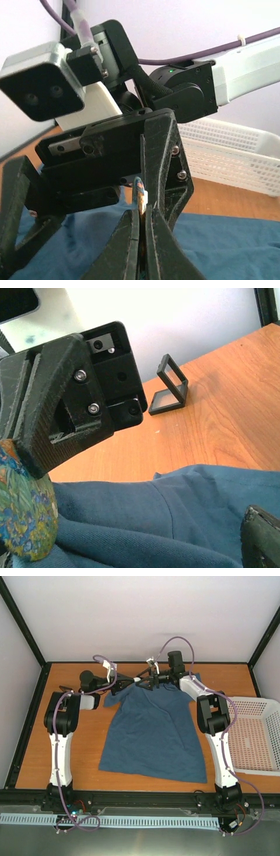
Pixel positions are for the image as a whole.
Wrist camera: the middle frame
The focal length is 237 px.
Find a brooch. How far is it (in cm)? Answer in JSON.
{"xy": [19, 506], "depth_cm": 7.5}
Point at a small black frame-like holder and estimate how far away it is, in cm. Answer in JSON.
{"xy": [169, 387], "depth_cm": 39.5}
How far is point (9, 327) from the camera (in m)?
0.144
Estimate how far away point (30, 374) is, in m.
0.116
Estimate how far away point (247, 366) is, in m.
0.415
